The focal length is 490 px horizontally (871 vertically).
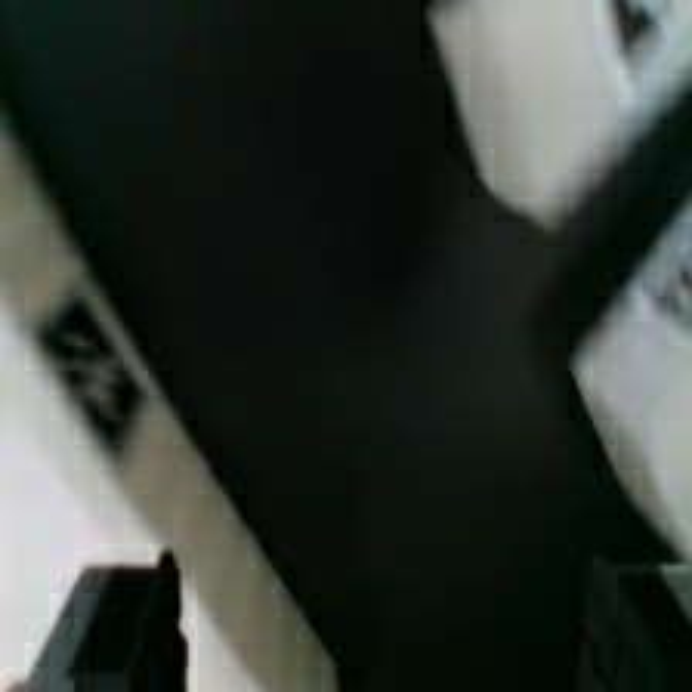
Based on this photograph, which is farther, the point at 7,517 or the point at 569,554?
the point at 569,554

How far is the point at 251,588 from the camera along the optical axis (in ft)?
0.426

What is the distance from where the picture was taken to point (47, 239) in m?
0.111

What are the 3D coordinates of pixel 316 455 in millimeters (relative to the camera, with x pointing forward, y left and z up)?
(133, 9, -18)

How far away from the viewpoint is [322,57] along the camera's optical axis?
116mm

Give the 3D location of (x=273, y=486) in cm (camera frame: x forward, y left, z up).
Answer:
(13.3, 2.1, -2.2)

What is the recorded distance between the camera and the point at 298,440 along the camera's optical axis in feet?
0.432

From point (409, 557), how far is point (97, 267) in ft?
0.307

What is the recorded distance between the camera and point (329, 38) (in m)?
0.116

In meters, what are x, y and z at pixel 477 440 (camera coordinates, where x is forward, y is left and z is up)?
(0.139, -0.036, -0.016)

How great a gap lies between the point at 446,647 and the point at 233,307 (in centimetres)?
8.7

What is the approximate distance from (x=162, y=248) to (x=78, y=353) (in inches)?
0.89

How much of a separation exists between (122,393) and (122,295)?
1.4 centimetres

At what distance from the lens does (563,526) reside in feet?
0.483

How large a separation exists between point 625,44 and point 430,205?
0.047 metres

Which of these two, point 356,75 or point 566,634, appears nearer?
point 356,75

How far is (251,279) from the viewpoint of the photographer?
0.122 meters

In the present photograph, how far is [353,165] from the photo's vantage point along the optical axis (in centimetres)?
12.1

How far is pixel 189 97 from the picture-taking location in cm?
11.4

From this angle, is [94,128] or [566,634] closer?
[94,128]

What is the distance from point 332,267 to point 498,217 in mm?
45
